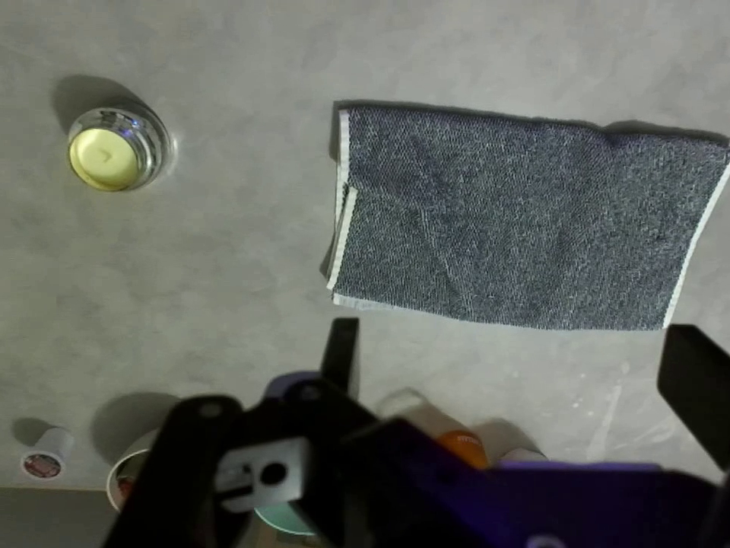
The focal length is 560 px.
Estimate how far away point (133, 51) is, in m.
0.49
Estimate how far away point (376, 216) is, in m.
0.58
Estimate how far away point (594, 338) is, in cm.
71.4
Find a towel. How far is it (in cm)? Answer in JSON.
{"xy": [526, 229], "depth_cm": 61.0}
